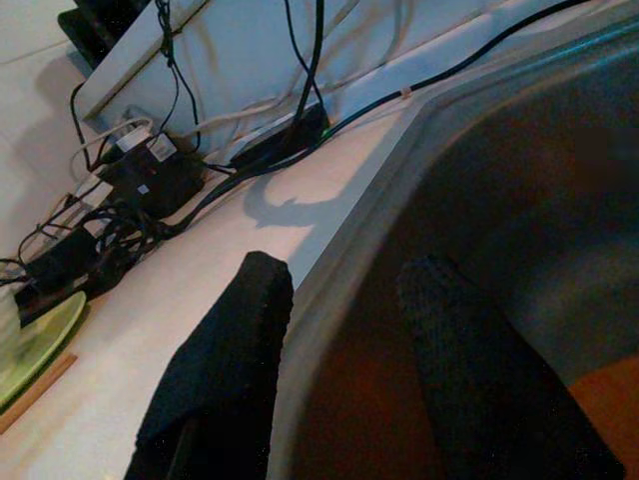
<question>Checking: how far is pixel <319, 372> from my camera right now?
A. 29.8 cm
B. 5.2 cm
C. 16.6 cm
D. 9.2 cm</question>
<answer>C</answer>
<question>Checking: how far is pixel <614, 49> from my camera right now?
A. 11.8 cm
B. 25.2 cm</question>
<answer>B</answer>
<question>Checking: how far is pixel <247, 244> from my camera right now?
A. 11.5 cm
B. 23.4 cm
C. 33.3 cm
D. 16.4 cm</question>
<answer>C</answer>
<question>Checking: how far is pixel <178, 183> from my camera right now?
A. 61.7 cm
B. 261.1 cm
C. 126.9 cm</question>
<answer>A</answer>
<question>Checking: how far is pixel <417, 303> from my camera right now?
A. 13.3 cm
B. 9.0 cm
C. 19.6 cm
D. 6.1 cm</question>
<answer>B</answer>
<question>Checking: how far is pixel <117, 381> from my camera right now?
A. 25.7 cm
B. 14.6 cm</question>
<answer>A</answer>
